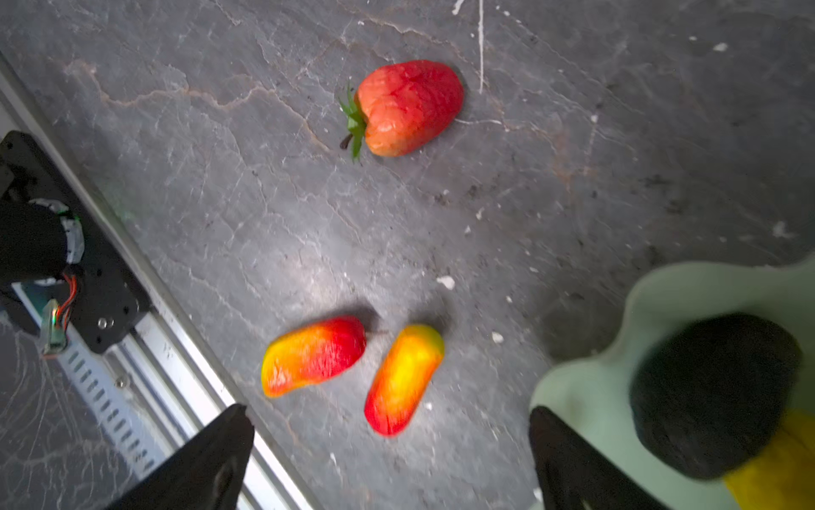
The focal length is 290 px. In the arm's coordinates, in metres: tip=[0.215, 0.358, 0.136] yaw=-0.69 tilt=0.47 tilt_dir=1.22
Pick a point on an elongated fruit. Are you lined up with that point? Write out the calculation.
Elongated fruit: at (404, 379)
Going straight down, the gripper lands at: (417, 330)
Error right in the image: about -0.008 m
Error up in the image: about -0.028 m
Image right, in the arm's axes = (cos(yaw), sin(yaw)) = (cos(-0.69), sin(-0.69)) = (0.771, -0.637)
Image up, in the arm's axes = (-sin(yaw), cos(yaw)) = (0.637, 0.771)
Move = error right * image right + error up * image up = -0.008 * (0.771, -0.637) + (-0.028) * (0.637, 0.771) = (-0.024, -0.016) m
Target = tip + move = (0.215, 0.358) + (-0.024, -0.016) = (0.191, 0.342) m
Length of the move = sqrt((-0.024)^2 + (-0.016)^2) = 0.029 m
Lined up (within 0.02 m)? 0.029 >= 0.02, so no
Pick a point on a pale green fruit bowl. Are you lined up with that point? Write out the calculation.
Pale green fruit bowl: at (591, 387)
Going straight down, the gripper lands at: (417, 330)
Error right in the image: about 0.113 m
Error up in the image: about -0.034 m
Image right, in the arm's axes = (cos(yaw), sin(yaw)) = (cos(-0.69), sin(-0.69)) = (0.771, -0.637)
Image up, in the arm's axes = (-sin(yaw), cos(yaw)) = (0.637, 0.771)
Move = error right * image right + error up * image up = 0.113 * (0.771, -0.637) + (-0.034) * (0.637, 0.771) = (0.065, -0.098) m
Target = tip + move = (0.215, 0.358) + (0.065, -0.098) = (0.280, 0.260) m
Length of the move = sqrt(0.065^2 + (-0.098)^2) = 0.118 m
Lined up (within 0.02 m)? 0.118 >= 0.02, so no
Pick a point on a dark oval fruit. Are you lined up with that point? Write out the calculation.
Dark oval fruit: at (709, 394)
Going straight down, the gripper lands at: (417, 330)
Error right in the image: about 0.156 m
Error up in the image: about -0.021 m
Image right, in the arm's axes = (cos(yaw), sin(yaw)) = (cos(-0.69), sin(-0.69)) = (0.771, -0.637)
Image up, in the arm's axes = (-sin(yaw), cos(yaw)) = (0.637, 0.771)
Move = error right * image right + error up * image up = 0.156 * (0.771, -0.637) + (-0.021) * (0.637, 0.771) = (0.107, -0.116) m
Target = tip + move = (0.215, 0.358) + (0.107, -0.116) = (0.322, 0.242) m
Length of the move = sqrt(0.107^2 + (-0.116)^2) = 0.158 m
Lined up (within 0.02 m)? 0.158 >= 0.02, so no
